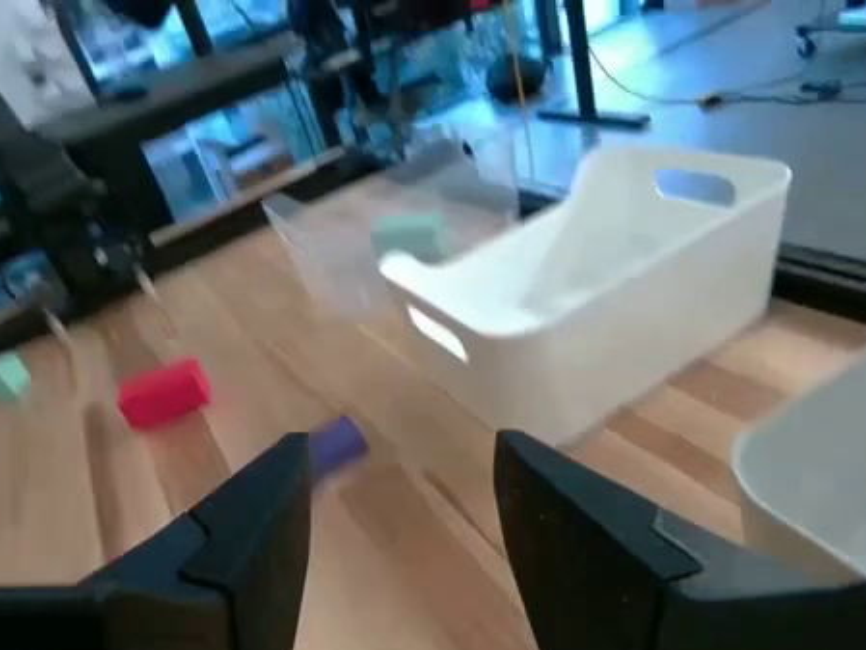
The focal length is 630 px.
Query: Tell me which of the solid red block and the white bin seen at (581,305) is more distant from the lens.
Result: the solid red block
Query: Do you know how wide the solid red block is? Report lengths in meters.
Result: 0.037 metres
Query: Give an estimate of the overall length of the solid red block. Report lengths in meters.
Result: 0.065 metres
